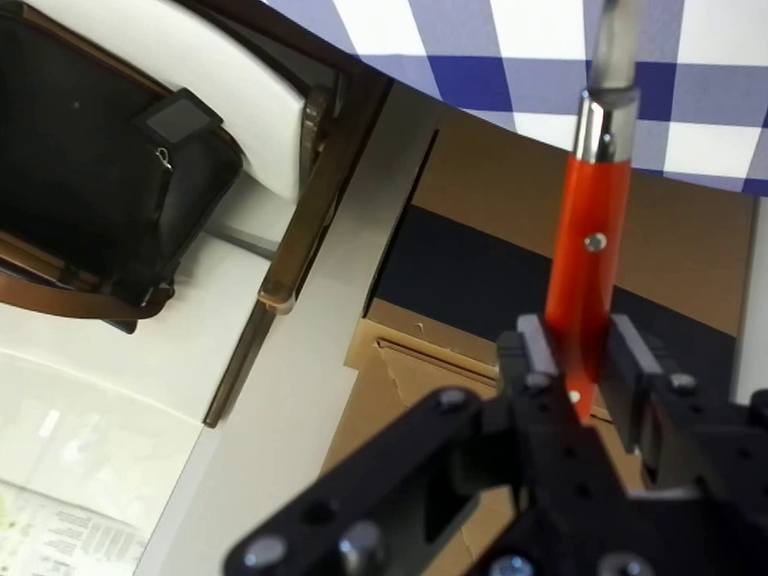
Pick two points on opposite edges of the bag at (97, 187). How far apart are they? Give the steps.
True size ≈ 36.9 cm
Edge pixels: (97, 47), (97, 318)
Size in pixels = 318 - 47 = 271 px
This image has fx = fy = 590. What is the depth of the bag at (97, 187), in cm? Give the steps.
Distance = focal length × true size / size in pixels = 590 × 36.9 / 271 = 80.3 cm
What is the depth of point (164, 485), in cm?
101.3
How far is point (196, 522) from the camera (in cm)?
90.4
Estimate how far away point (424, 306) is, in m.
0.792
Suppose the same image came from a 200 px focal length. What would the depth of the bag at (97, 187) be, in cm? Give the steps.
Distance = focal length × true size / size in pixels = 200 × 36.9 / 271 = 27.2 cm
